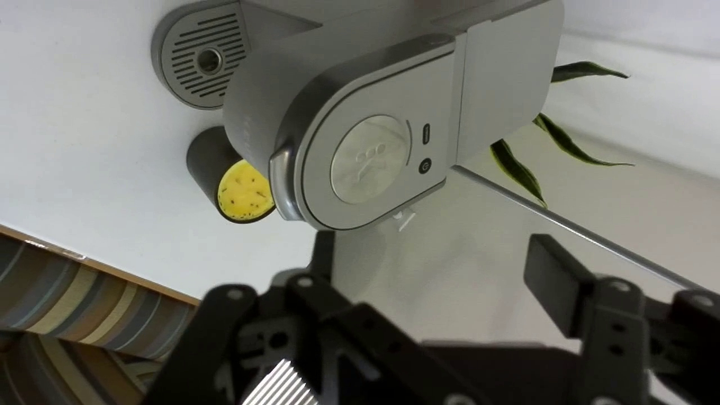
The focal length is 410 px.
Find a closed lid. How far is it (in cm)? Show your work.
Position in the image: (371, 152)
Edge pixels: (344, 201), (394, 119)
Apparent span = √((394 - 344)² + (201 - 119)²) = 96 px
Real span ≈ 6.2 cm
Distance from the camera = focal length × real span / apparent span = 410 × 6.2 / 96 = 26.5 cm
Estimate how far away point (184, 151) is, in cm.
51.2
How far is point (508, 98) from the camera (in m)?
0.360
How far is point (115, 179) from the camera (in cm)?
47.5
